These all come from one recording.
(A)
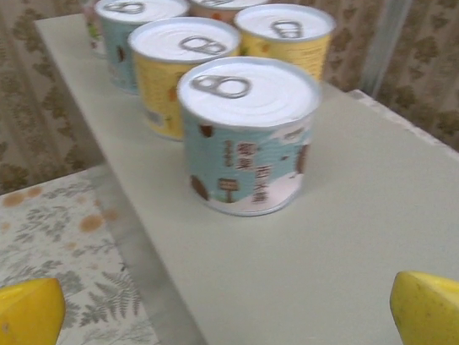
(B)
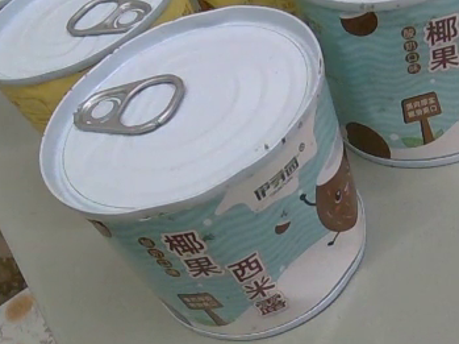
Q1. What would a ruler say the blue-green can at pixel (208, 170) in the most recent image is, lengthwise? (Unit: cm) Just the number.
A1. 9.5

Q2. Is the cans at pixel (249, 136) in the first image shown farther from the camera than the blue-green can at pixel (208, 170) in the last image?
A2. yes

